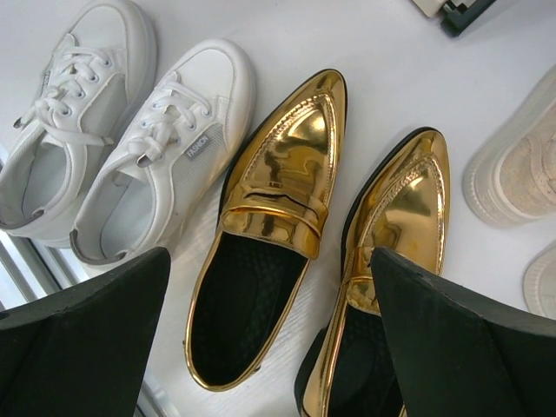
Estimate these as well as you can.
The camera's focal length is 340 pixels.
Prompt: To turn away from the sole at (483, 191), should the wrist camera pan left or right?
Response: Left.

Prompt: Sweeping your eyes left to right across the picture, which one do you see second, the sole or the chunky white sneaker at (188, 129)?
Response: The sole.

